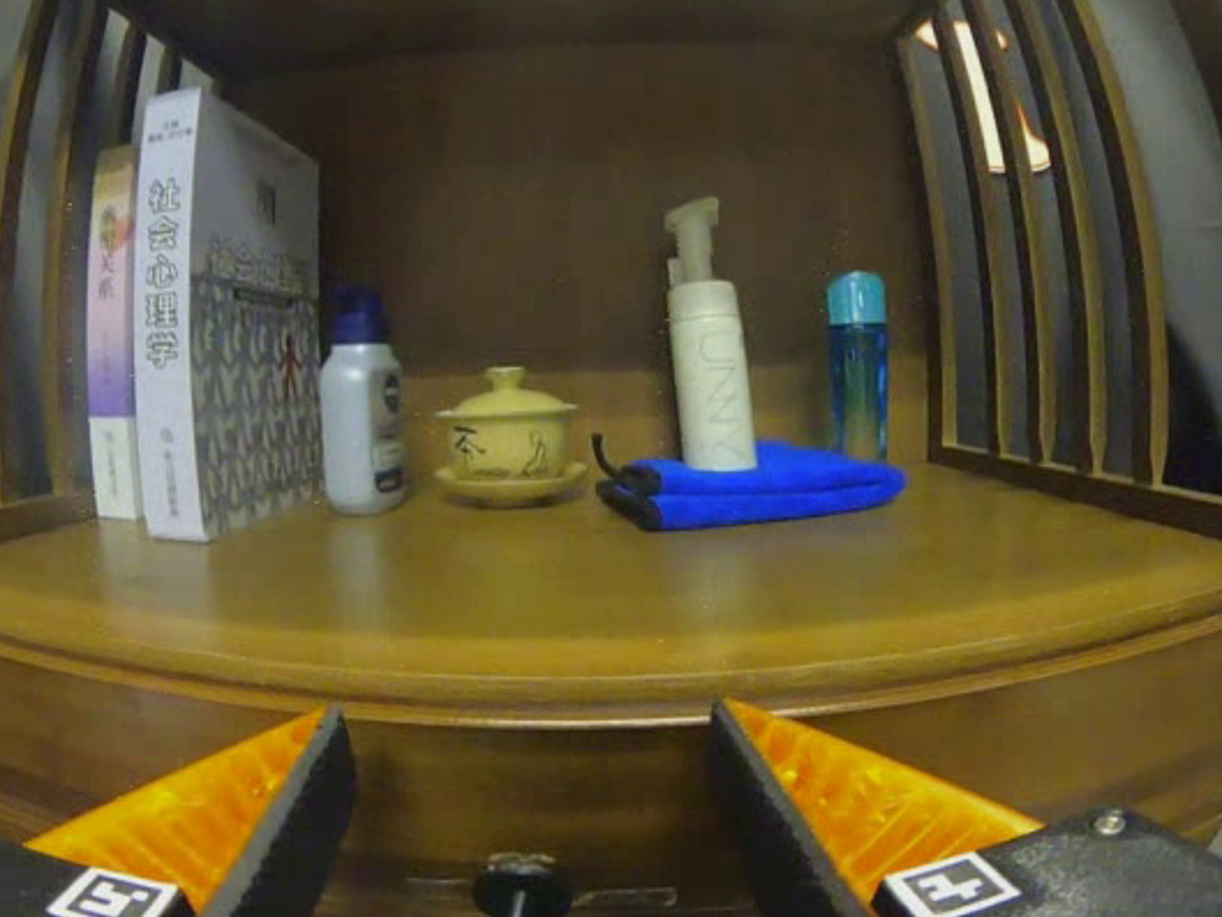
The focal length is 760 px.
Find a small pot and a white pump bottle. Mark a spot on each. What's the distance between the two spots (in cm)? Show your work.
Small pot: at (511, 421), depth ≈ 39.8 cm
White pump bottle: at (708, 312), depth ≈ 42.6 cm
Difference across the image ≈ 13.4 cm
Depth difference = 42.6 − 39.8 = 2.8 cm
Total distance = √(difference across the image² + depth difference²) = √(13.4² + 2.8²) = 13.7 cm
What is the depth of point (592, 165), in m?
0.51
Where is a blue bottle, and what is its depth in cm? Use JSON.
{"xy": [851, 294], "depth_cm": 40.2}
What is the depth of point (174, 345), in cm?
32.5
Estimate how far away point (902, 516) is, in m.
0.32
